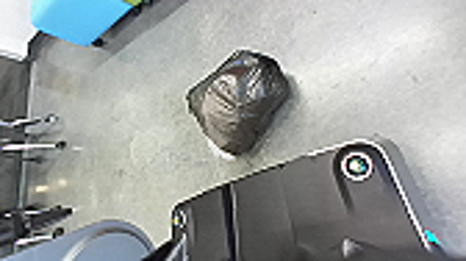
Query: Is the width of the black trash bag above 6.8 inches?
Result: yes
